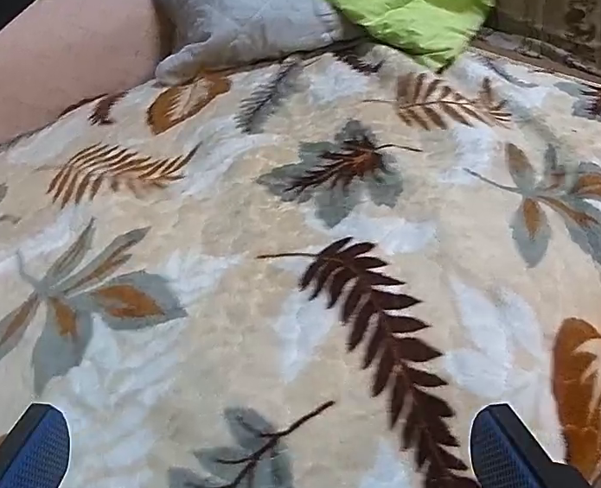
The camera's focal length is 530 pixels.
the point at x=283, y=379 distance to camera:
268 millimetres
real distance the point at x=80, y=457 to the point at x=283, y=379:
111 millimetres
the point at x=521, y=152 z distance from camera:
442 millimetres
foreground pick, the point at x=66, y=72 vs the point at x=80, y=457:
The point at x=80, y=457
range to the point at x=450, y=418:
244 millimetres
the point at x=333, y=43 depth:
719 millimetres
